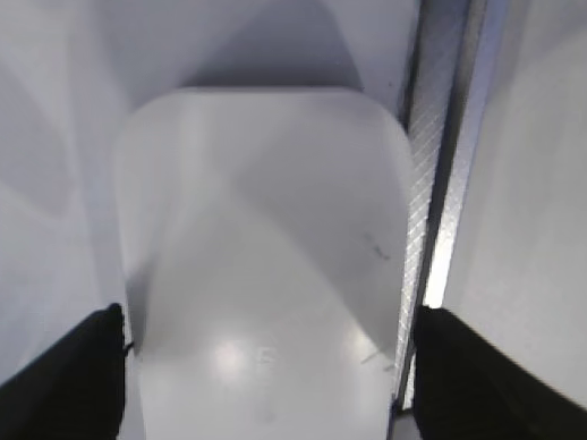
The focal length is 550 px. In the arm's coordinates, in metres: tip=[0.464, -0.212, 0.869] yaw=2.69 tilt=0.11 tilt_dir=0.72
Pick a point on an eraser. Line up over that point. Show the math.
Eraser: pixel (263, 295)
Going straight down, the gripper lands at: (267, 326)
Offset right in the image ≈ -0.001 m
Offset up in the image ≈ 0.007 m
Image right, in the arm's axes = (cos(yaw), sin(yaw)) = (cos(2.69), sin(2.69)) = (-0.900, 0.436)
Image up, in the arm's axes = (-sin(yaw), cos(yaw)) = (-0.436, -0.900)
Move = offset right × image right + offset up × image up = -0.001 × (-0.900, 0.436) + 0.007 × (-0.436, -0.900) = (-0.002, -0.007) m
New position = tip + move = (0.464, -0.212) + (-0.002, -0.007) = (0.462, -0.219) m
Length of the move = √((-0.002)² + (-0.007)²) = 0.007 m
Lined up before the move (within 0.02 m)? 0.007 < 0.02, so yes
